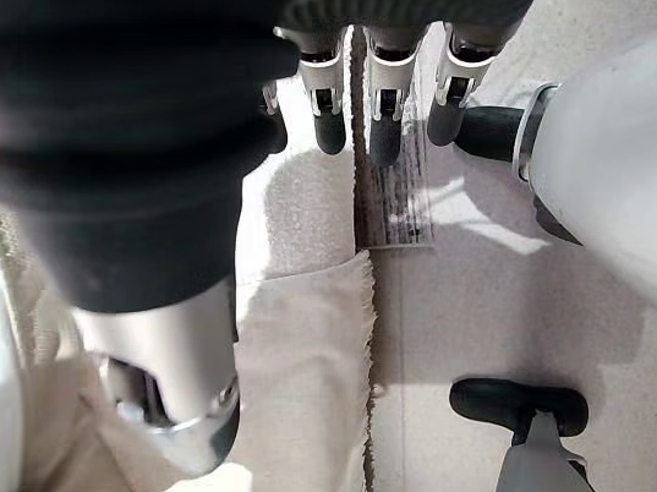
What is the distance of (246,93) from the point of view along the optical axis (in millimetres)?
77

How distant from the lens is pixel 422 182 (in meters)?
0.618

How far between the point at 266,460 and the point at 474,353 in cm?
38.1

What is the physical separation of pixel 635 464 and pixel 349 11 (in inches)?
33.78

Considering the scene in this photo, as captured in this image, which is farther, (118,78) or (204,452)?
(204,452)

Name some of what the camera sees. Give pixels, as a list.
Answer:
- small printed tag [398, 189]

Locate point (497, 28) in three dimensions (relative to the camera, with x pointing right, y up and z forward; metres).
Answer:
(0.047, 0.060, 0.108)

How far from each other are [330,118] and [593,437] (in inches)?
28.81

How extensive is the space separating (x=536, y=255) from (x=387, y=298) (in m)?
0.244

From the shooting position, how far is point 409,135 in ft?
1.998

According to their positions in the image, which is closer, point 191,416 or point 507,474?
point 191,416

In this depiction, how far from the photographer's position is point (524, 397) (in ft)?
1.994

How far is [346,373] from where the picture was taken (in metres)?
0.508

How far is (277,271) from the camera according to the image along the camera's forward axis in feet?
1.410

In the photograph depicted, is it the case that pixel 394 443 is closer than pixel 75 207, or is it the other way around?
pixel 75 207

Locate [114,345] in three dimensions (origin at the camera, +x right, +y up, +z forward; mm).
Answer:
(-49, -23, 90)

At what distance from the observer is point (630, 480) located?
2.102 feet

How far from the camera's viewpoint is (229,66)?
7.0 centimetres
